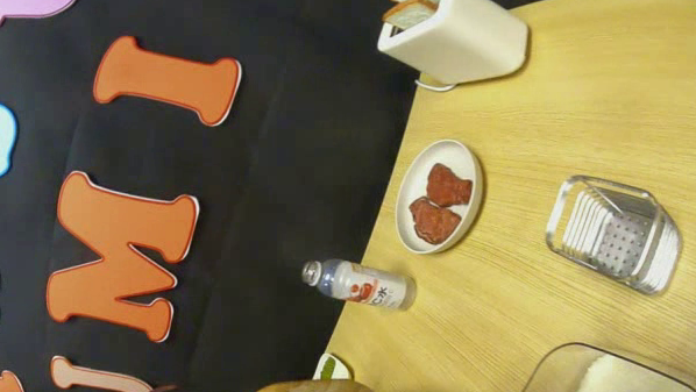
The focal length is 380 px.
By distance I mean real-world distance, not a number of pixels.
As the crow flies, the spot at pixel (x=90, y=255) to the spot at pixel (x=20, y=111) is 39.6 cm.
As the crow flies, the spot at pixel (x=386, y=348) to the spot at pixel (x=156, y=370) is 55.5 cm.
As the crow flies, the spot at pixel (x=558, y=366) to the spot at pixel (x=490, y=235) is 23.3 cm.
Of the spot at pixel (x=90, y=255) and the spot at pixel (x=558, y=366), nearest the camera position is the spot at pixel (x=558, y=366).
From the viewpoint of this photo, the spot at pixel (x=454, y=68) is 55.9 cm away.
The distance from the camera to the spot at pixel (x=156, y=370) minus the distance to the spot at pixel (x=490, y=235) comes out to 20.0 cm.
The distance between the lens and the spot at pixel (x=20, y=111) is 53.0 cm.
